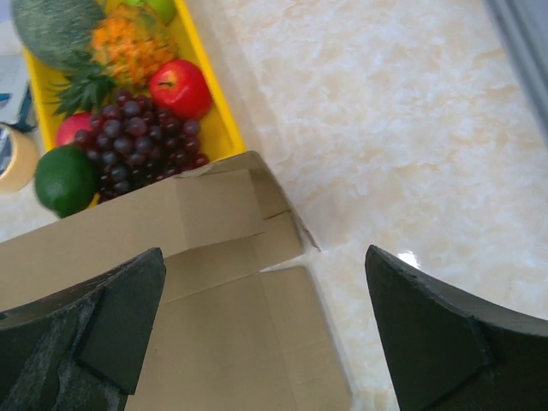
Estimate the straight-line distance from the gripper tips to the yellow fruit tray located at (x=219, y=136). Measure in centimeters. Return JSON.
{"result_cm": 33.6}
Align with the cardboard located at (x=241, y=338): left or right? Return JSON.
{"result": "left"}
